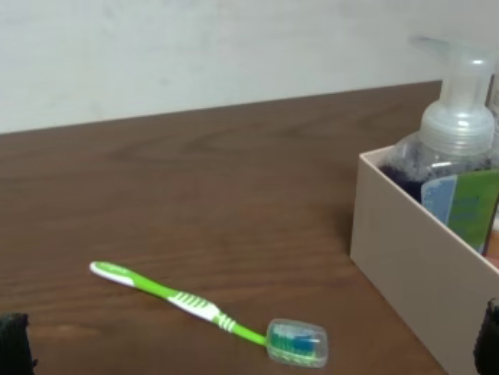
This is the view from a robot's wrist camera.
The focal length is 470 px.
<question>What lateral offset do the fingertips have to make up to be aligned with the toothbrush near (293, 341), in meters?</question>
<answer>0.030 meters right, more or less.</answer>
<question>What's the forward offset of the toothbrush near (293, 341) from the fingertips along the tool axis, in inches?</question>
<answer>Around 5.3 inches to go.</answer>
